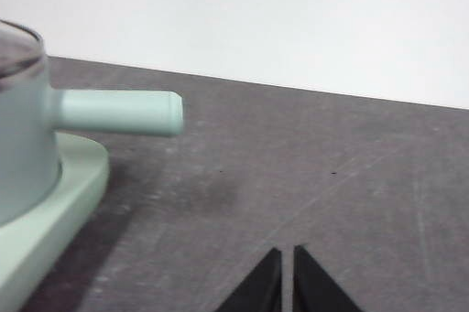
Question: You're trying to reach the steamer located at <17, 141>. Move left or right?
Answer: left

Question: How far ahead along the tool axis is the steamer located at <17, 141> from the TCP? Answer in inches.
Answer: 4.8 inches

